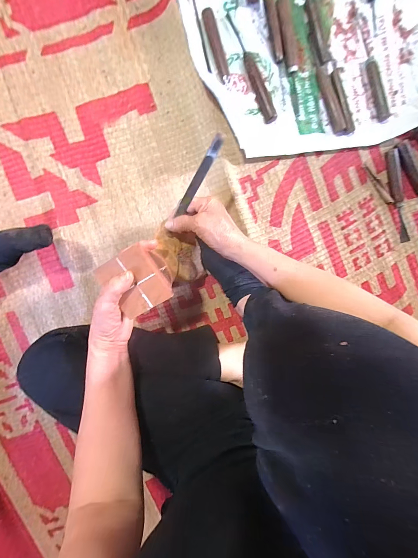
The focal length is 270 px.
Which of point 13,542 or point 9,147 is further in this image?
point 13,542

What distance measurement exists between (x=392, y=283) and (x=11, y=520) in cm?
85.6

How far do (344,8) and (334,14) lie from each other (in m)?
0.021

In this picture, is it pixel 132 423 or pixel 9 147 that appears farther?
pixel 9 147

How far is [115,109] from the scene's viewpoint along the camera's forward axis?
46.4 cm

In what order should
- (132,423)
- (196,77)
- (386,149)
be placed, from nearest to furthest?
(132,423), (196,77), (386,149)

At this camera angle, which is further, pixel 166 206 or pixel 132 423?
pixel 166 206

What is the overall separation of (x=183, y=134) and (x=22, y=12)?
32.1 cm

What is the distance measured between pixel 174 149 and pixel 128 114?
0.317ft

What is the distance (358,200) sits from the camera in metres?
0.503

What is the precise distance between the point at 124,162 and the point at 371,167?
449 millimetres

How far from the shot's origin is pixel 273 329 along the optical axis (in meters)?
0.229

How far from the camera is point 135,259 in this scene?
322mm

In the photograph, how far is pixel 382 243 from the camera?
51.3 centimetres

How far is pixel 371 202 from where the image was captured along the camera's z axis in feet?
1.655

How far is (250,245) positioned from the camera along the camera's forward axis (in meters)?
0.360

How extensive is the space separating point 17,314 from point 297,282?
491 mm

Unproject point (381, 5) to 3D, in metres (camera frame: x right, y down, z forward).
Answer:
(0.296, -0.469, 0.459)

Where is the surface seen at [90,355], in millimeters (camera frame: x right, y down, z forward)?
(-156, 101, 354)

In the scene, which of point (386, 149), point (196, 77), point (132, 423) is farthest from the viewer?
point (386, 149)

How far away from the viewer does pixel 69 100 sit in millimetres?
461

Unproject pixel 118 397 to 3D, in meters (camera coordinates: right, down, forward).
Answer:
(-0.118, 0.155, 0.349)

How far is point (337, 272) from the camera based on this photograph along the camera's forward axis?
0.516 meters
